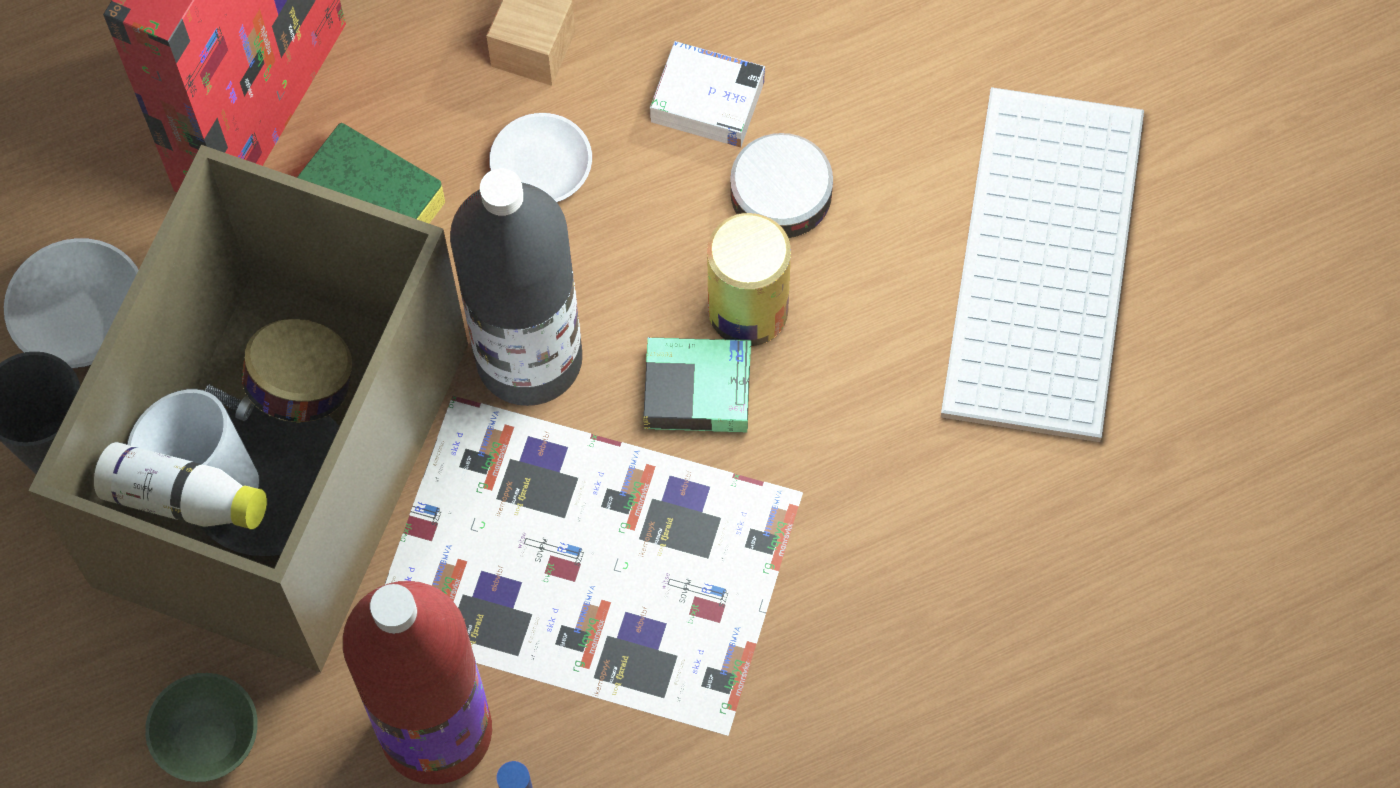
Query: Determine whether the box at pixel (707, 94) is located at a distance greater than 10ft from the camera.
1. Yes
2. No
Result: 2
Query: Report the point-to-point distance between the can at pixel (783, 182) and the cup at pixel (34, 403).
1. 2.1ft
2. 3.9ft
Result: 1
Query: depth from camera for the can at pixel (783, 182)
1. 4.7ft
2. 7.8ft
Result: 2
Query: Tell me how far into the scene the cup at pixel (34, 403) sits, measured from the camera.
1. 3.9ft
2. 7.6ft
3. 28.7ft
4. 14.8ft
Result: 2
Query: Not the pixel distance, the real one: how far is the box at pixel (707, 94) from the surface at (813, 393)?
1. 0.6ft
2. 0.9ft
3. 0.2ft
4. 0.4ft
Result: 2
